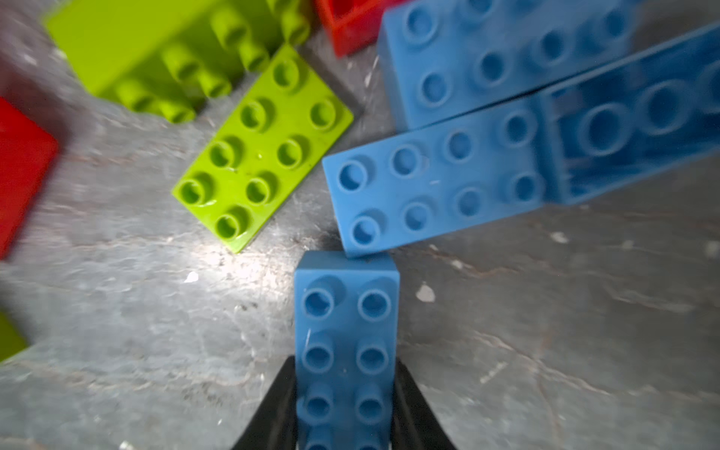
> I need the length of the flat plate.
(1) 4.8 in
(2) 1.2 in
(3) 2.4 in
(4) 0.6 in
(3) 2.4 in
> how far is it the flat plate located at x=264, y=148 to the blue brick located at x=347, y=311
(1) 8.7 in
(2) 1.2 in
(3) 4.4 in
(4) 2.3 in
(4) 2.3 in
